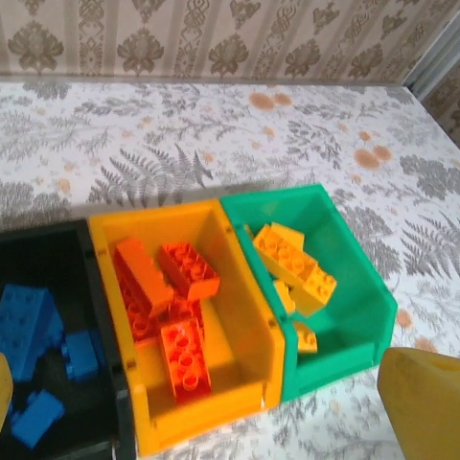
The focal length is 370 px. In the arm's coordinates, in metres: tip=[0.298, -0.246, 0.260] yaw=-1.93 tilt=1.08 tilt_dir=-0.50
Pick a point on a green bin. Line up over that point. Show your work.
Green bin: at (357, 288)
Where the gripper would land: (122, 444)
Gap right in the image ≈ 0.209 m
Gap up in the image ≈ 0.131 m
Image right, in the arm's axes = (cos(yaw), sin(yaw)) = (cos(-1.93), sin(-1.93)) = (-0.352, -0.936)
Image up, in the arm's axes = (-sin(yaw), cos(yaw)) = (0.936, -0.352)
Move = gap right * image right + gap up * image up = 0.209 * (-0.352, -0.936) + 0.131 * (0.936, -0.352) = (0.049, -0.242) m
New position = tip + move = (0.298, -0.246) + (0.049, -0.242) = (0.347, -0.488) m
Length of the move = sqrt(0.049^2 + (-0.242)^2) = 0.247 m
Already lined up (within 0.02 m)? 0.247 >= 0.02, so no
